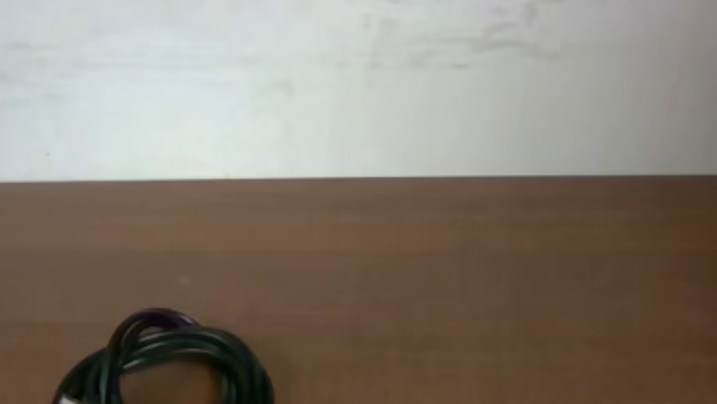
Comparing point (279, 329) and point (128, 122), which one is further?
point (128, 122)

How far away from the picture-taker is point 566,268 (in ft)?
1.548

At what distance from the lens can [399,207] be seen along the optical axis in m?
0.576

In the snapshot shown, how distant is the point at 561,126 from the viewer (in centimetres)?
61.0

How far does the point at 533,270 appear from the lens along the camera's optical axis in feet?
1.540

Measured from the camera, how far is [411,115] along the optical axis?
60.9cm

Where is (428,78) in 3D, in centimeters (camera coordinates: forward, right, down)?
(59.4, 6.6, -11.8)

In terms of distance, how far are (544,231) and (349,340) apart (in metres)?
0.224

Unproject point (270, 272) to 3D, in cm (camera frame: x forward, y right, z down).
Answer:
(47.4, -7.2, 5.6)

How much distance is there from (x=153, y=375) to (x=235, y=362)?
0.207 feet

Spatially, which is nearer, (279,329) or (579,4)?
(279,329)

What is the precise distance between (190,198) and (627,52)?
0.440 metres

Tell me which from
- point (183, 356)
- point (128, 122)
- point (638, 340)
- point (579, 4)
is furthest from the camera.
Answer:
point (128, 122)

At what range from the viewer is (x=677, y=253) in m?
0.490

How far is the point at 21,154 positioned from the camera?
63.8 centimetres

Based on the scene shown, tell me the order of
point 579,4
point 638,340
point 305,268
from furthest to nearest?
point 579,4 > point 305,268 > point 638,340

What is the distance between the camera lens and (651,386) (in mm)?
353

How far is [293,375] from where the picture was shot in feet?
1.188

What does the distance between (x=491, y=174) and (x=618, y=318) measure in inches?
9.81

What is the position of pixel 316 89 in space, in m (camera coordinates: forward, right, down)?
(0.601, -0.043, -0.110)

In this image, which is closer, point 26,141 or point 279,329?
point 279,329

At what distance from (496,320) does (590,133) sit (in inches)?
11.13

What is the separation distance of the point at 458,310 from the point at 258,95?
310mm
